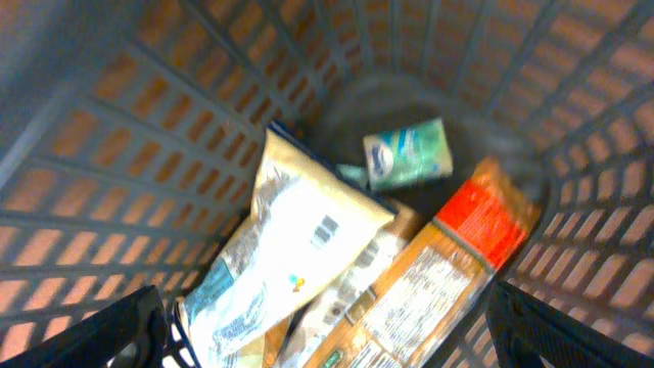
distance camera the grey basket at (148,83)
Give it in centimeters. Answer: Approximately 17.8 cm.
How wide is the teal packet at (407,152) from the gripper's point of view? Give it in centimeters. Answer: I'd estimate 7.3 cm.
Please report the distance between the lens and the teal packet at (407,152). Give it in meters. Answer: It's 0.304 m away.
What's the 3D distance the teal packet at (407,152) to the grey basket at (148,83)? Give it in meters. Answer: Straight line: 0.213 m.
